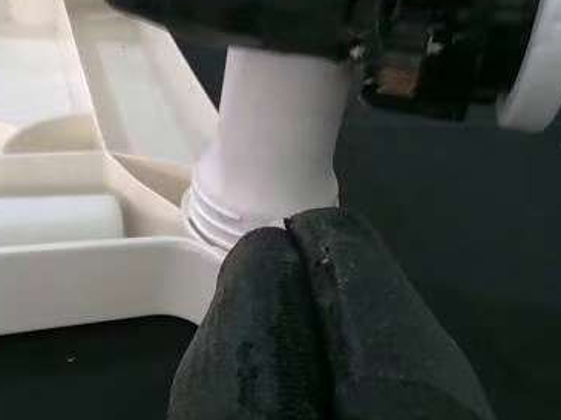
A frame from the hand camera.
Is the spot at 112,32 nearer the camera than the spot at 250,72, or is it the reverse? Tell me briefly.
The spot at 250,72.

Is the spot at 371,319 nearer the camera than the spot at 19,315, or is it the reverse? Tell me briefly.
The spot at 371,319.

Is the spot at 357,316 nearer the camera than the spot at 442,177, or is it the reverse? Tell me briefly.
The spot at 357,316.

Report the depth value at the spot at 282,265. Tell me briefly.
Maybe 76mm.

